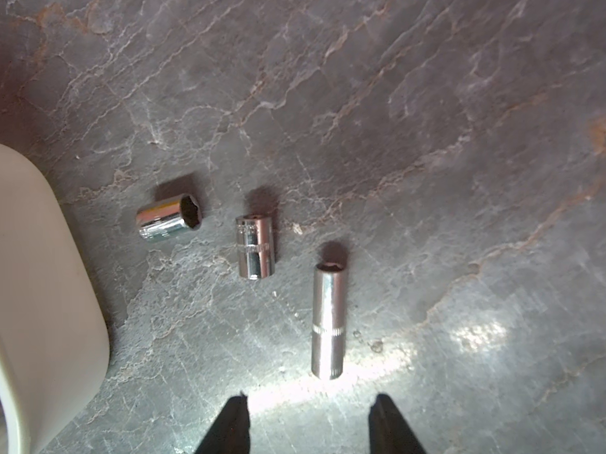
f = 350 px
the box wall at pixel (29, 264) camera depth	15.3 centimetres
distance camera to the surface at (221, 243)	17.4 centimetres
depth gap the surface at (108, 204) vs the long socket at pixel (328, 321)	2.9 centimetres
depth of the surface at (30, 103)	18.3 centimetres
